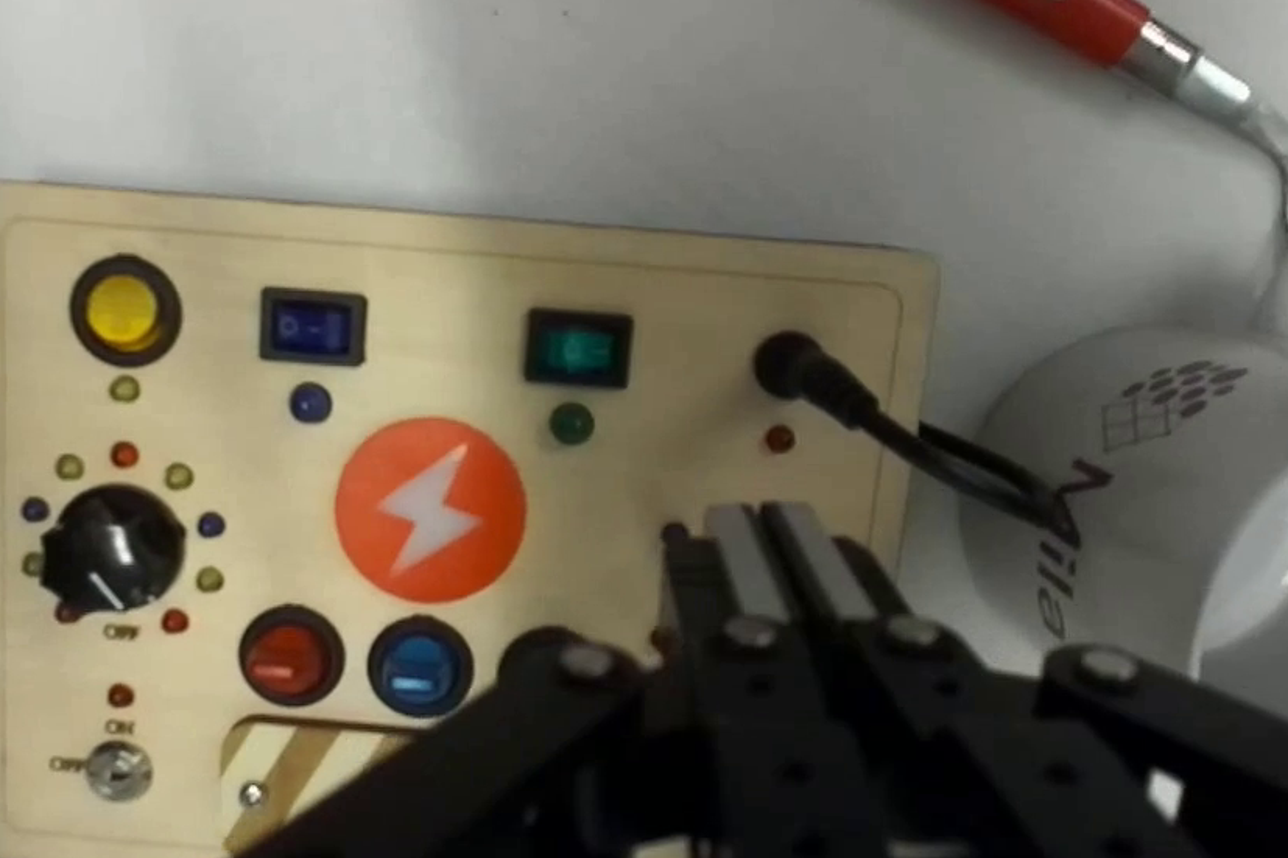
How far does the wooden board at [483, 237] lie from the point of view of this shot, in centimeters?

About 22.5 cm.

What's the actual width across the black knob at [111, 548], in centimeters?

Just about 2.7 cm.

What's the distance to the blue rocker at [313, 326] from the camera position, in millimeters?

I'd estimate 229 mm.

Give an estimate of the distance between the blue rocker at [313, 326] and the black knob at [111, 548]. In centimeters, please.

Around 6.0 cm.

